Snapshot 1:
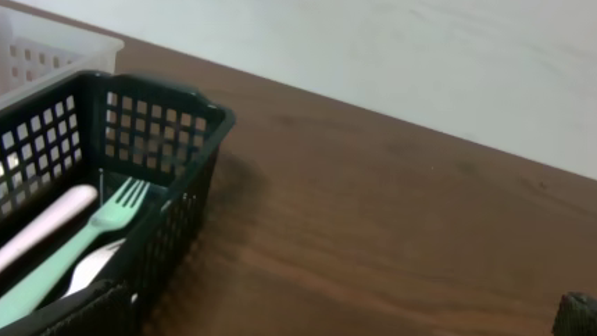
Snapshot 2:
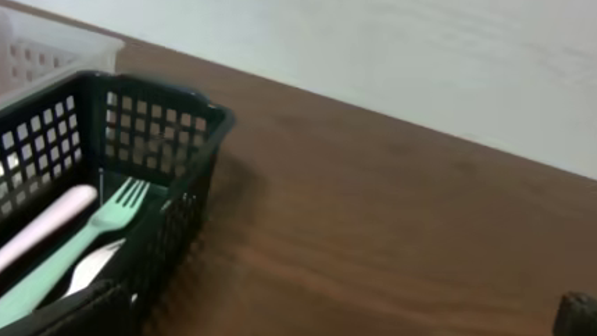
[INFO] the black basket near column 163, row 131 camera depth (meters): 0.359
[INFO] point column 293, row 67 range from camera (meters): 0.607
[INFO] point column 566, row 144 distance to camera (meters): 0.566
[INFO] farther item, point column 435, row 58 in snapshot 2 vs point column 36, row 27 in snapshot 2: point column 435, row 58 in snapshot 2
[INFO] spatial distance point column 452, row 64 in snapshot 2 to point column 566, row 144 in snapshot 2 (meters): 0.189
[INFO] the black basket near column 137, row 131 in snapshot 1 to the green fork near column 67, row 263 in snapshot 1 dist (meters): 0.115
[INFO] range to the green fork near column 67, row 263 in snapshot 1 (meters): 0.296
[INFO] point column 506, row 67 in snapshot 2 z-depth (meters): 0.534
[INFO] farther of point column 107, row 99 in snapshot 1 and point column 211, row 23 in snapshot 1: point column 211, row 23 in snapshot 1
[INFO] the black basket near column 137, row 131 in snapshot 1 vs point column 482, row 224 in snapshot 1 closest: black basket near column 137, row 131 in snapshot 1
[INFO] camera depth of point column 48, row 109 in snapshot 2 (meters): 0.321
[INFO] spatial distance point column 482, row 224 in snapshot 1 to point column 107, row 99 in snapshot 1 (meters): 0.359
